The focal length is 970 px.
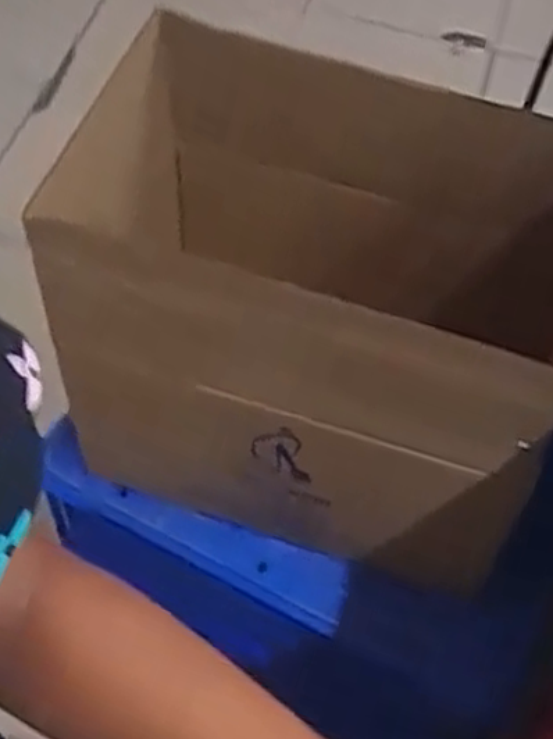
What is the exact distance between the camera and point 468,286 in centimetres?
106.5

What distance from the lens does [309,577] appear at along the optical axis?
0.992m

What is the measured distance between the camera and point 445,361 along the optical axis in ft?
2.397

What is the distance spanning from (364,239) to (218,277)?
1.172 feet

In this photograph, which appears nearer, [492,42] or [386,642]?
[386,642]

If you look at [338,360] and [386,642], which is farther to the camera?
[386,642]

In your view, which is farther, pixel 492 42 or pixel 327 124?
pixel 492 42

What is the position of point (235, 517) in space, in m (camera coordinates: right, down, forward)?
(-0.043, 0.154, 0.996)

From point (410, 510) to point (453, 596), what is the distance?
0.413ft

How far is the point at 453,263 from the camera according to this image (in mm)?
1052

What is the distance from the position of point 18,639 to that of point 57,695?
0.028 m

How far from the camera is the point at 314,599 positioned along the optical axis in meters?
0.987

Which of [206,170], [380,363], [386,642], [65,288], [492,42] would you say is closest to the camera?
[380,363]

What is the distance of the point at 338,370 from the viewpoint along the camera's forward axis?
78.3 centimetres

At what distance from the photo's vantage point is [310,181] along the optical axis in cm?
105.6

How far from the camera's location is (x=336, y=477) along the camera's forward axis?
894 mm

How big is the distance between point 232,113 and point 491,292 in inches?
12.95

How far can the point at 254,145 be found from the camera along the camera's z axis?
3.529 feet

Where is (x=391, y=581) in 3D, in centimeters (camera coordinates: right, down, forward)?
(12.0, 22.0, 98.4)

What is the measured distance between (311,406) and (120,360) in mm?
182

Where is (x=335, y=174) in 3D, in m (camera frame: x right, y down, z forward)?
(0.062, -0.195, 1.036)

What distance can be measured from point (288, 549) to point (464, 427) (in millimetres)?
302

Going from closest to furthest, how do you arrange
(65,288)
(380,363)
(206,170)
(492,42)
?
(380,363)
(65,288)
(206,170)
(492,42)
